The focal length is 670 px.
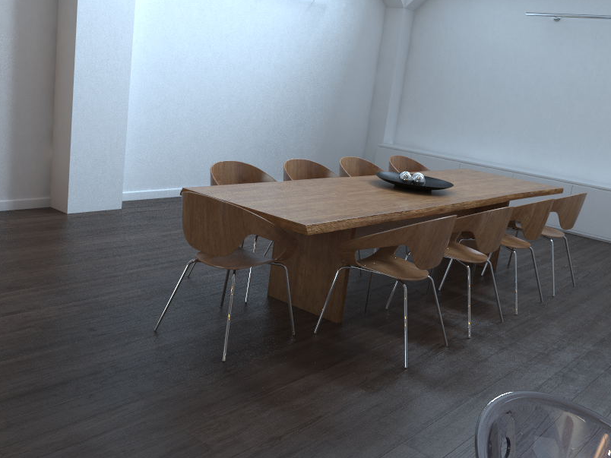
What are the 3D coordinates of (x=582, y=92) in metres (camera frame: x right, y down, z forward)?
(3.41, -1.69, 8.48)

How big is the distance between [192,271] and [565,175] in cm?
569

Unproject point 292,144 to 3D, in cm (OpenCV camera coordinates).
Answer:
(-17, -111, 884)

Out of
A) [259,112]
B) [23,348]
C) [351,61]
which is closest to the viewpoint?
[23,348]

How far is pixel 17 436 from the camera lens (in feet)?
8.48

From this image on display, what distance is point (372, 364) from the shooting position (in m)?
3.71

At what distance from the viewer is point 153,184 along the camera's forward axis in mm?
7173

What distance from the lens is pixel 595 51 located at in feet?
27.4

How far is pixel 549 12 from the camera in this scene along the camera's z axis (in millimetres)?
8631

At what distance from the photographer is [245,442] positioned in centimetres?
277

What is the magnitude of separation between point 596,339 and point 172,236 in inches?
133

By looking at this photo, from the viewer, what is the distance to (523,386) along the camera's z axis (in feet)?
12.2

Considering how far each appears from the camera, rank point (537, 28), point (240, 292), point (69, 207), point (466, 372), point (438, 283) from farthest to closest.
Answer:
point (537, 28) > point (69, 207) > point (438, 283) > point (240, 292) > point (466, 372)

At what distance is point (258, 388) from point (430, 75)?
7.39 meters

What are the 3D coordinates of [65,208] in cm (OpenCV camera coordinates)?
(-220, -19, 609)

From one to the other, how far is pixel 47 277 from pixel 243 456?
2.30m

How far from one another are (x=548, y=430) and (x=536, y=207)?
3856 mm

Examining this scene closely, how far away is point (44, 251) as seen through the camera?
4911 millimetres

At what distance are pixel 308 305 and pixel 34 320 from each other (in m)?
1.68

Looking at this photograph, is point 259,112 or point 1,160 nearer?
point 1,160

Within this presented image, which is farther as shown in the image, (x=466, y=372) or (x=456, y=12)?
(x=456, y=12)

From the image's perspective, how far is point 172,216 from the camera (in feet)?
21.4

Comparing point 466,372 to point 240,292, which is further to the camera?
point 240,292
